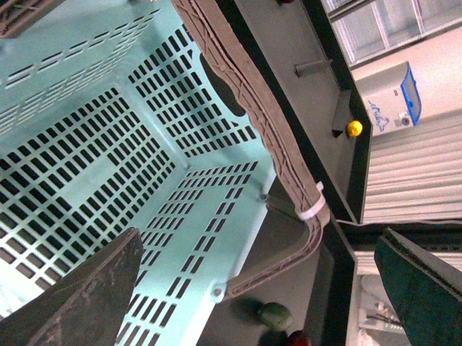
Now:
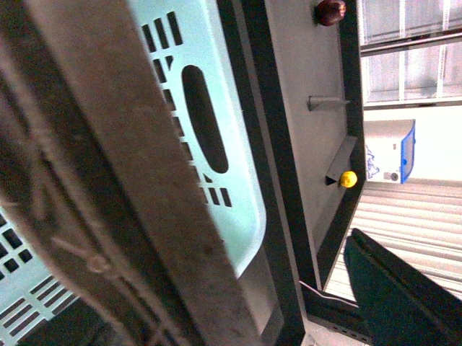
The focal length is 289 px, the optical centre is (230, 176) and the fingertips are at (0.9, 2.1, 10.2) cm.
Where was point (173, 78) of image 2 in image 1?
[195, 64]
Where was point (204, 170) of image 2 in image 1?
[231, 118]
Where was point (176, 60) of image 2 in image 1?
[194, 51]
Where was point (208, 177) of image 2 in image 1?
[235, 123]
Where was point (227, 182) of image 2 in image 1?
[247, 120]
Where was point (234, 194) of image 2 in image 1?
[254, 128]
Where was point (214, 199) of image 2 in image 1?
[243, 137]
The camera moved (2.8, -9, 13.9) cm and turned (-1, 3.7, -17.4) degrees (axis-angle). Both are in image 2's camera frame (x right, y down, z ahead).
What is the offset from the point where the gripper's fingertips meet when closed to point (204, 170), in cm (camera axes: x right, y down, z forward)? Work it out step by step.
In image 1: (231, 118)
Lens distortion: small
Corrected for the turn = (231, 118) rotated by (1, -3.7, 17.4) degrees = (231, 113)
Disparity in y = 113 − 170 = -57 px
Pixels from centre = 113 − 176 = -63 px
Depth = (focal length × move down − pixels from centre × move ahead) / disparity = (289 × (-9) − (-63) × 13.9) / (-57) = (-2601 − (-875.7)) / (-57) = -1725.3 / (-57) = 30.3 cm
Right of the camera = (x − centre x) × depth / focal length = (204 − 230) × 30.3 / 289 = -2.7 cm
Down from the camera = (y − centre y) × depth / focal length = (170 − 176) × 30.3 / 289 = -0.6 cm
From the fingertips = (right, down, depth) − fingertips = (-2.7, -0.6, 30.3) − (0.9, 2.1, 10.2) = (-3.6, -2.7, 20.1) cm
Would the fingertips close on that exact spot? no
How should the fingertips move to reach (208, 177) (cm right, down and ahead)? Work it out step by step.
In image 1: (235, 123)
Lens distortion: small
Corrected for the turn = (235, 123) rotated by (1, -3.7, 17.4) degrees = (233, 119)
Disparity in y = 119 − 177 = -58 px
Pixels from centre = 119 − 176 = -57 px
Depth = (focal length × move down − pixels from centre × move ahead) / disparity = (289 × (-9) − (-57) × 13.9) / (-58) = (-2601 − (-792.3)) / (-58) = -1808.7 / (-58) = 31.2 cm
Right of the camera = (x − centre x) × depth / focal length = (208 − 230) × 31.2 / 289 = -2.4 cm
Down from the camera = (y − centre y) × depth / focal length = (177 − 176) × 31.2 / 289 = 0.1 cm
From the fingertips = (right, down, depth) − fingertips = (-2.4, 0.1, 31.2) − (0.9, 2.1, 10.2) = (-3.3, -2.0, 21.0) cm
Would the fingertips close on that exact spot? no
